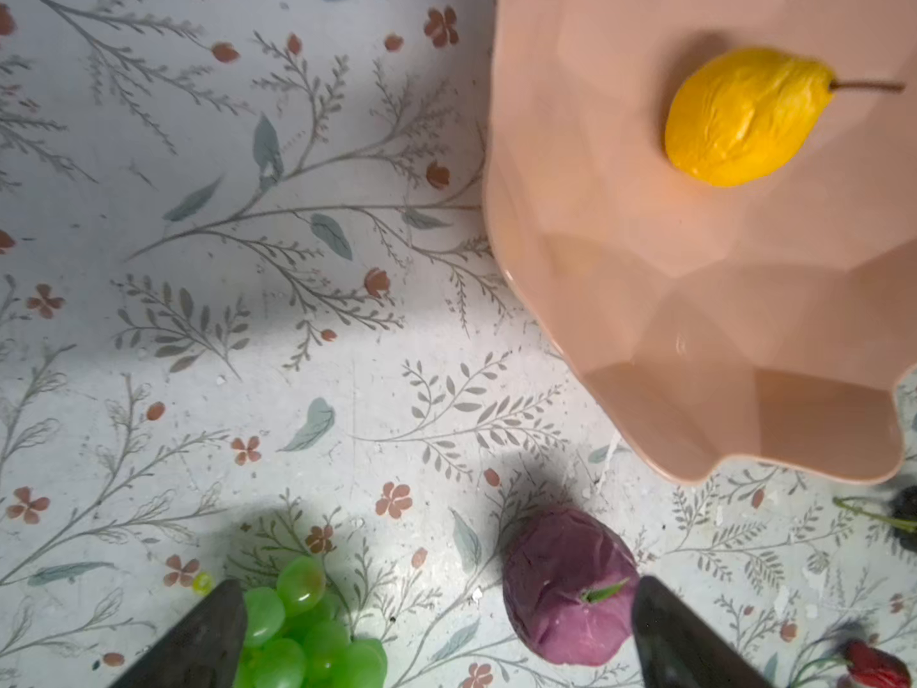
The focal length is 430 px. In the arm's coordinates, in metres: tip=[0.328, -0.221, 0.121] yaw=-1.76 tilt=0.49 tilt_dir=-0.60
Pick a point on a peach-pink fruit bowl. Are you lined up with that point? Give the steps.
Peach-pink fruit bowl: pixel (740, 314)
Going straight down, the gripper lands at: (384, 469)
Gap right in the picture ~ 0.175 m
Gap up in the picture ~ 0.067 m
Picture right, in the arm's axes = (cos(yaw), sin(yaw)) = (cos(-1.76), sin(-1.76)) = (-0.188, -0.982)
Picture up, in the arm's axes = (-sin(yaw), cos(yaw)) = (0.982, -0.188)
Move = gap right * picture right + gap up * picture up = 0.175 * (-0.188, -0.982) + 0.067 * (0.982, -0.188) = (0.033, -0.184) m
Target = tip + move = (0.328, -0.221) + (0.033, -0.184) = (0.361, -0.405) m
Length of the move = sqrt(0.033**2 + (-0.184)**2) = 0.187 m
Lined up (within 0.02 m)? 0.187 >= 0.02, so no
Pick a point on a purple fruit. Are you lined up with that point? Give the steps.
Purple fruit: pixel (570, 568)
Going straight down, the gripper lands at: (384, 469)
Gap right in the picture ~ 0.069 m
Gap up in the picture ~ -0.030 m
Picture right, in the arm's axes = (cos(yaw), sin(yaw)) = (cos(-1.76), sin(-1.76)) = (-0.188, -0.982)
Picture up, in the arm's axes = (-sin(yaw), cos(yaw)) = (0.982, -0.188)
Move = gap right * picture right + gap up * picture up = 0.069 * (-0.188, -0.982) + (-0.030) * (0.982, -0.188) = (-0.042, -0.062) m
Target = tip + move = (0.328, -0.221) + (-0.042, -0.062) = (0.286, -0.283) m
Length of the move = sqrt((-0.042)**2 + (-0.062)**2) = 0.075 m
Lined up (within 0.02 m)? 0.075 >= 0.02, so no
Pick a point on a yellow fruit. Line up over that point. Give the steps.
Yellow fruit: pixel (749, 107)
Going straight down, the gripper lands at: (384, 469)
Gap right in the picture ~ 0.144 m
Gap up in the picture ~ 0.145 m
Picture right, in the arm's axes = (cos(yaw), sin(yaw)) = (cos(-1.76), sin(-1.76)) = (-0.188, -0.982)
Picture up, in the arm's axes = (-sin(yaw), cos(yaw)) = (0.982, -0.188)
Move = gap right * picture right + gap up * picture up = 0.144 * (-0.188, -0.982) + 0.145 * (0.982, -0.188) = (0.115, -0.169) m
Target = tip + move = (0.328, -0.221) + (0.115, -0.169) = (0.443, -0.390) m
Length of the move = sqrt(0.115**2 + (-0.169)**2) = 0.204 m
Already lined up (within 0.02 m)? 0.204 >= 0.02, so no
